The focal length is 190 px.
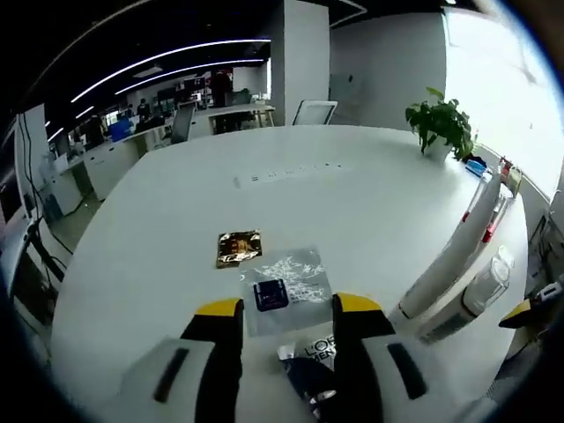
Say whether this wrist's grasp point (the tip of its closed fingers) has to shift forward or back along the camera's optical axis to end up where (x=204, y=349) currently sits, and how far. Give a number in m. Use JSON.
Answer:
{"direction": "back", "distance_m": 0.071}

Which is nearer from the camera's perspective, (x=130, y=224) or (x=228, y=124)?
(x=130, y=224)

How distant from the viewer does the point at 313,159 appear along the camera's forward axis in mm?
523

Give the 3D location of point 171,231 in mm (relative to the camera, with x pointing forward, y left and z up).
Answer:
(280, 199, -36)

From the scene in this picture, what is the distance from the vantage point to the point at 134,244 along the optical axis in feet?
0.81

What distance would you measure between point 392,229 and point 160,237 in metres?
0.40

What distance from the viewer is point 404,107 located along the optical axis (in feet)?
6.05

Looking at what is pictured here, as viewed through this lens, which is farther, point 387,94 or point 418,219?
point 387,94

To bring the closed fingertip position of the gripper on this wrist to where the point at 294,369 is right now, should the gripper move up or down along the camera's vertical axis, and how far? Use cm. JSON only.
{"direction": "down", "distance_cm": 9.6}

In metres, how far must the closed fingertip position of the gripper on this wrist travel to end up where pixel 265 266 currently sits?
0.02

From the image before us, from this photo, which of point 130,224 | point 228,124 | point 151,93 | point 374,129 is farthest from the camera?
point 151,93

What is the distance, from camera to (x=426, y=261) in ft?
0.72

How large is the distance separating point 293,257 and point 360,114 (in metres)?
3.17

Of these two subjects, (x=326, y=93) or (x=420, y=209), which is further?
(x=326, y=93)

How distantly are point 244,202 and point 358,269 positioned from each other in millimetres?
233

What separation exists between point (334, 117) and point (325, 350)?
3.67m

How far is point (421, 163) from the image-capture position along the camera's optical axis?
0.57m

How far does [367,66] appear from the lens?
2.05m

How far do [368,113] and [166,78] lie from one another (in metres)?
5.49

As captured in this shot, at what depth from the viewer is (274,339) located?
0.15 metres

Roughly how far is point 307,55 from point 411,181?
2.62 metres

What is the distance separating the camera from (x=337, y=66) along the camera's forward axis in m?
2.56

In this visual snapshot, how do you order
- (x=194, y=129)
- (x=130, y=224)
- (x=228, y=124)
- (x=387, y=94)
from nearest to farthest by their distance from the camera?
(x=130, y=224) < (x=194, y=129) < (x=387, y=94) < (x=228, y=124)

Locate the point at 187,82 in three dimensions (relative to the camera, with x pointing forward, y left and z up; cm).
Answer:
(335.3, 246.8, 323.2)

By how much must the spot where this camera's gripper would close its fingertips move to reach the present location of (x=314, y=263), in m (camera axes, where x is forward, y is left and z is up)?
(0.009, -0.024, 0.012)

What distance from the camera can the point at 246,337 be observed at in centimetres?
15.3

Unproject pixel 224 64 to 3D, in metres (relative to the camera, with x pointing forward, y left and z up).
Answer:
(4.079, 1.838, 4.393)
